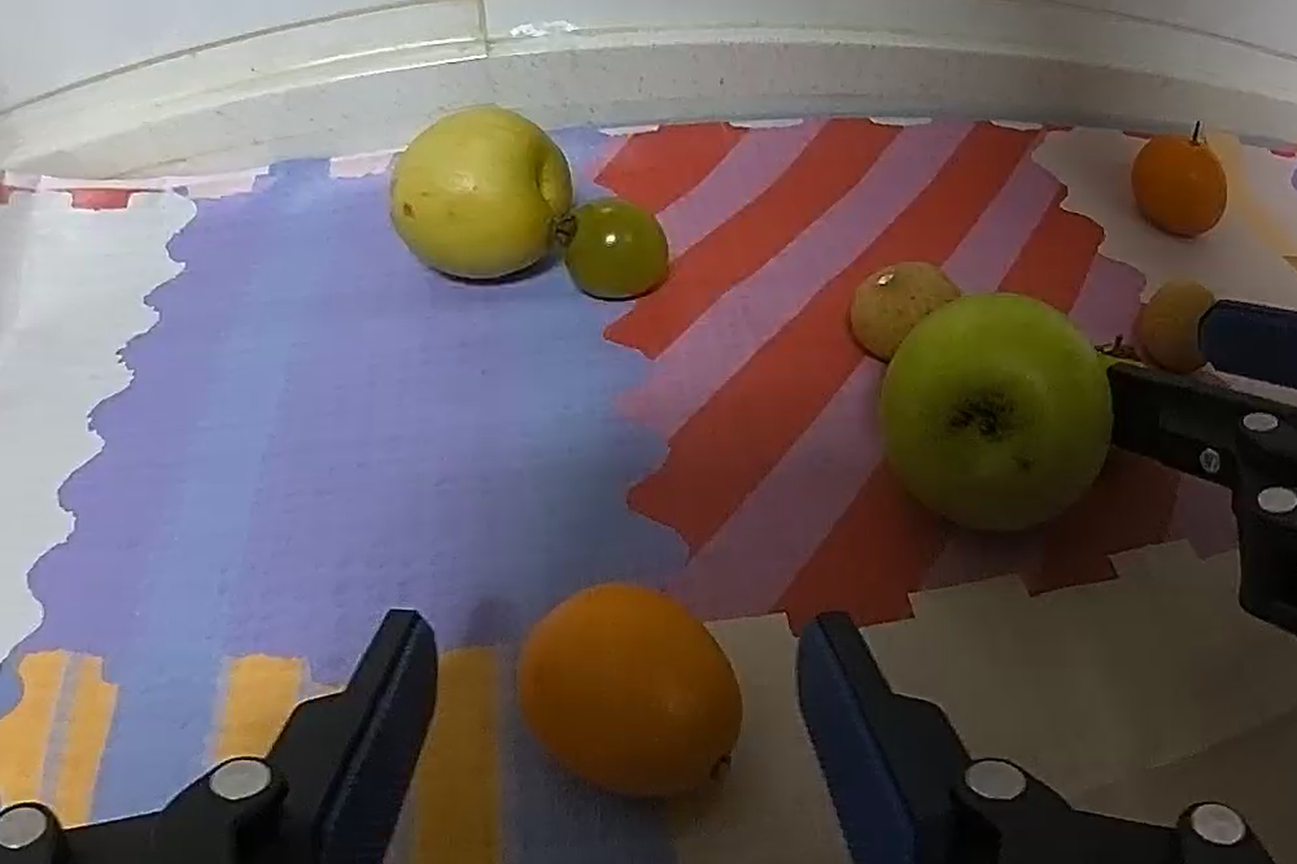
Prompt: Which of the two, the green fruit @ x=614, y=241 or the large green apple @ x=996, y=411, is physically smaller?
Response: The green fruit.

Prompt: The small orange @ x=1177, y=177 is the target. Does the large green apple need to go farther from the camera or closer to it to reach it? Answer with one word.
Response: Farther.

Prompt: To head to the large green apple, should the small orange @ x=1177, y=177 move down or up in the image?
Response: Down.

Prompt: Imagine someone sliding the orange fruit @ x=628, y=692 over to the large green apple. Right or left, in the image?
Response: Right.

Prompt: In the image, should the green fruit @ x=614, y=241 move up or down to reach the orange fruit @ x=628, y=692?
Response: Down.

